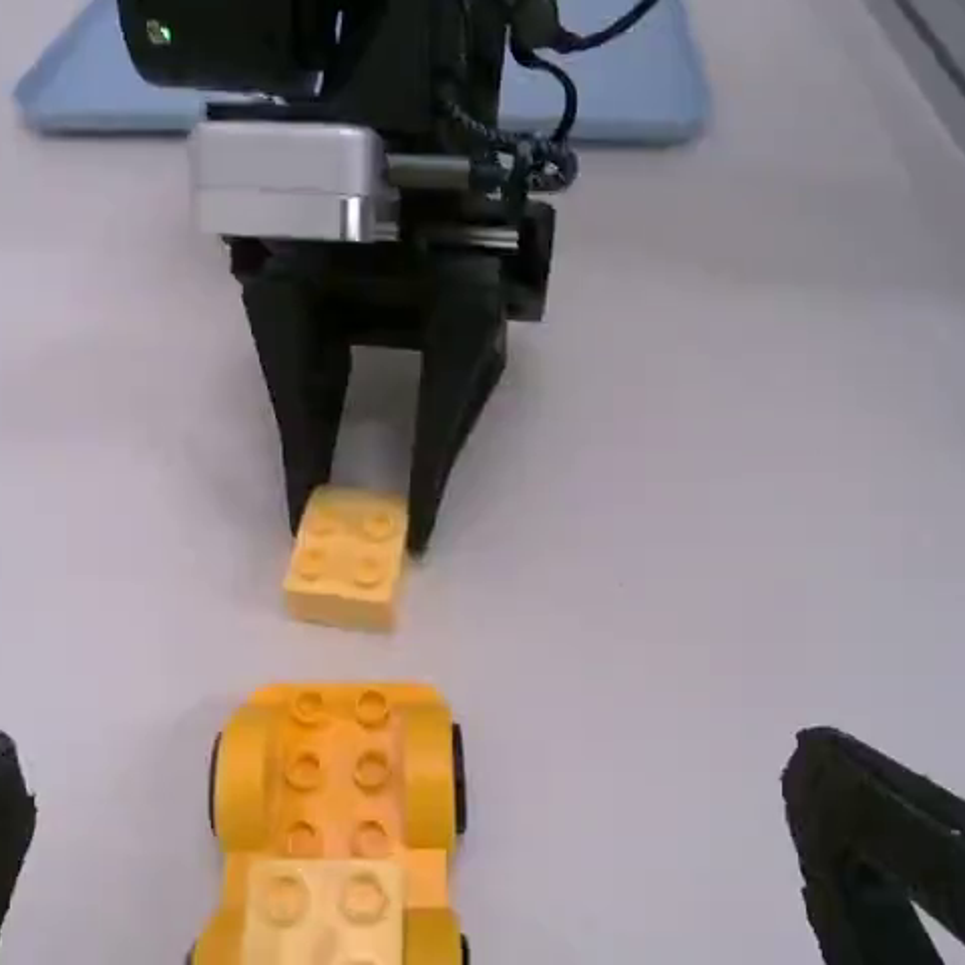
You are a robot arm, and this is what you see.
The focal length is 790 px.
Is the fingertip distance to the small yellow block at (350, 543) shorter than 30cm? Yep
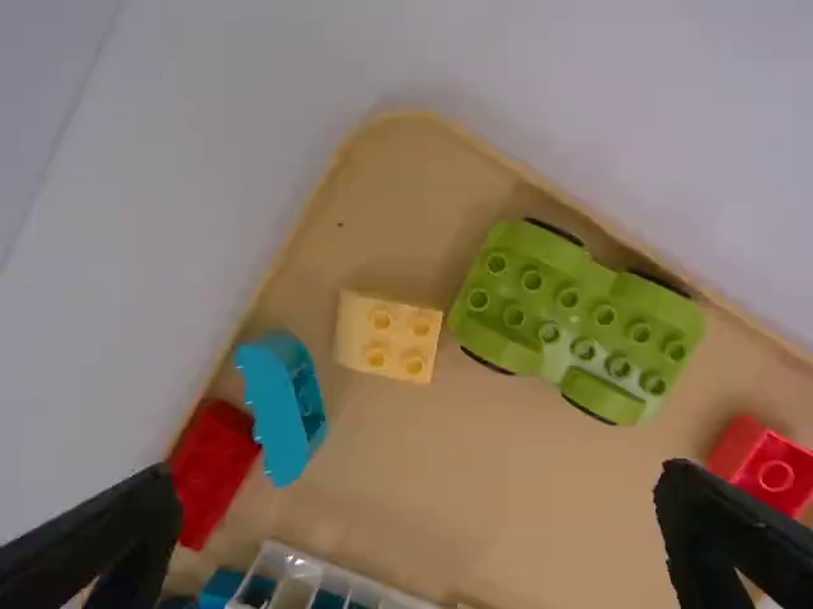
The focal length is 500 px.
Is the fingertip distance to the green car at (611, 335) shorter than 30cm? Yep
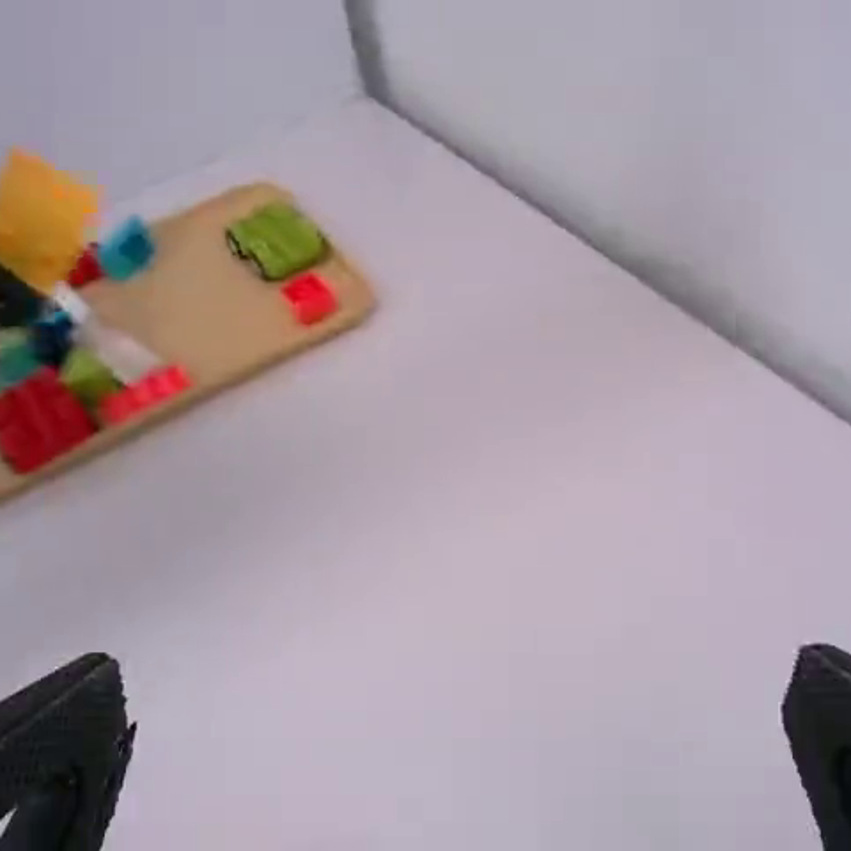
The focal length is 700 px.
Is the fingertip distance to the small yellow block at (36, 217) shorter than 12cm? Nope
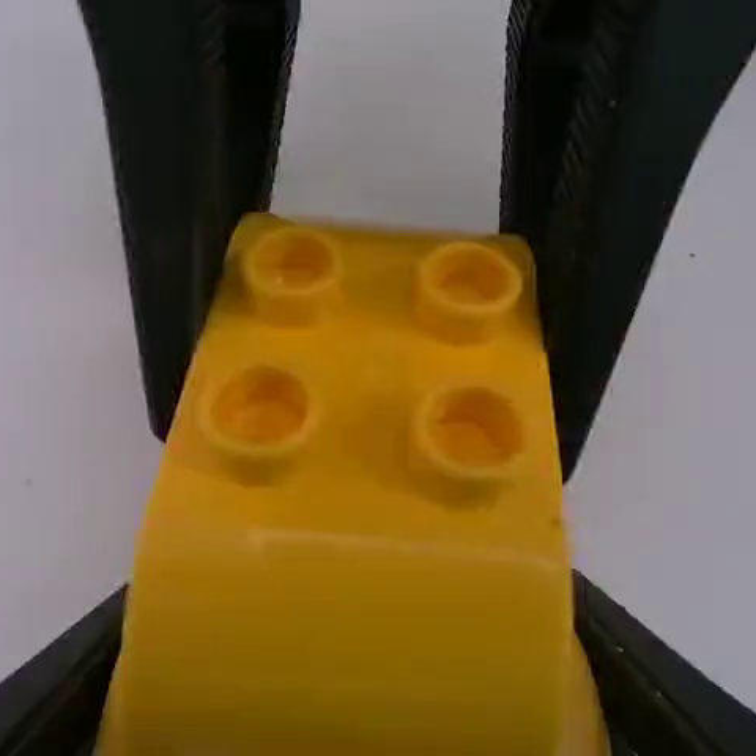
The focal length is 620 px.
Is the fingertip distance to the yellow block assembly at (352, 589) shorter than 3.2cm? Nope
